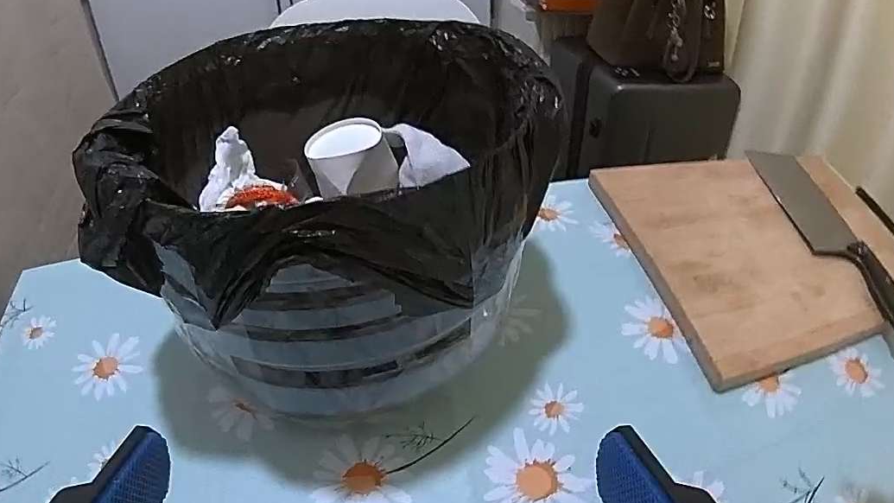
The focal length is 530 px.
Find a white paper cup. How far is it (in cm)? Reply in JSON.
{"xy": [350, 158], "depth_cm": 33.4}
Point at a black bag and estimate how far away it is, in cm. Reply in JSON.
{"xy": [436, 245], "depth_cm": 21.2}
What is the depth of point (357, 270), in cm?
20.5
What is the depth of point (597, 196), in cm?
47.4
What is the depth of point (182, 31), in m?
1.131
